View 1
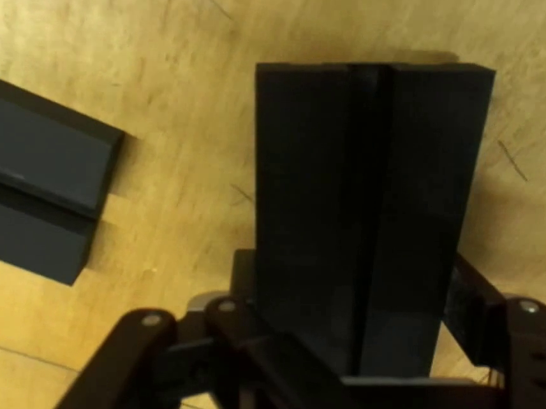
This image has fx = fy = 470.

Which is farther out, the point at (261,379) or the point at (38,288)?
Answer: the point at (38,288)
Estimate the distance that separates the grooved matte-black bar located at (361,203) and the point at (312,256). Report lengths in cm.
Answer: about 2.3 centimeters
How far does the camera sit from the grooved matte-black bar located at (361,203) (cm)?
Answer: about 14.7 centimeters
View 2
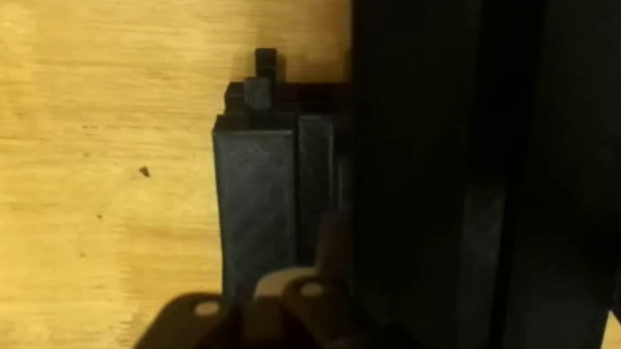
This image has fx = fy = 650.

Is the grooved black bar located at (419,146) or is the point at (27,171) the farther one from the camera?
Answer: the point at (27,171)
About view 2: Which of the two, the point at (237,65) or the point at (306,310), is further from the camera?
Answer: the point at (237,65)
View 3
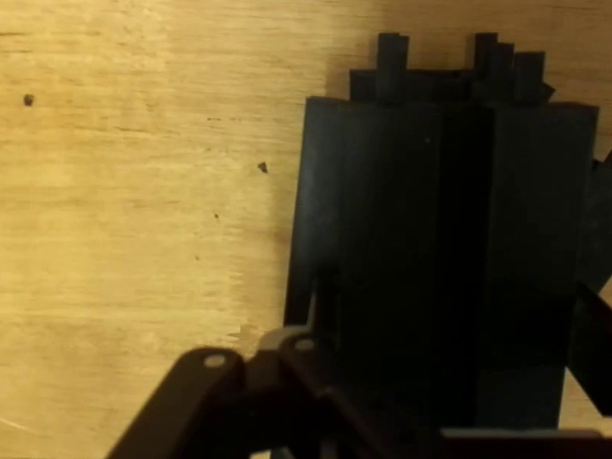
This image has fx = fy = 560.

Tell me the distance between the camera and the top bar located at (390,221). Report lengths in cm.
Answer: about 14.2 centimeters
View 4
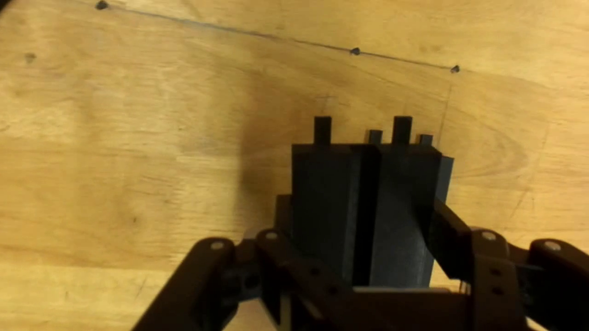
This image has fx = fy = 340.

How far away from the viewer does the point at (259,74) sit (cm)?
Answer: about 20.3 centimeters
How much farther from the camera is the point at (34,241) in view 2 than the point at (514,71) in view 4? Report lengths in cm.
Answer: 4.5 centimeters
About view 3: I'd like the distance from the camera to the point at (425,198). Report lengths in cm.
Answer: about 14.0 centimeters
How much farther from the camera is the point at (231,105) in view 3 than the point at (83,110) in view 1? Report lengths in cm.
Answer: 5.8 centimeters
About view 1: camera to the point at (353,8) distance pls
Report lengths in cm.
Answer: about 13.9 centimeters
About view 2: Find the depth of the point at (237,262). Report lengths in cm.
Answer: about 22.3 centimeters
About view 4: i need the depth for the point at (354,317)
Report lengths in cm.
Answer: about 7.3 centimeters
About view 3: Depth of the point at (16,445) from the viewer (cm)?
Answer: about 26.9 centimeters
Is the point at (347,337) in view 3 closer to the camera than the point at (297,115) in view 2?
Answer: yes
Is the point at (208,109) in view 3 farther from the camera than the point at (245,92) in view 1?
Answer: yes
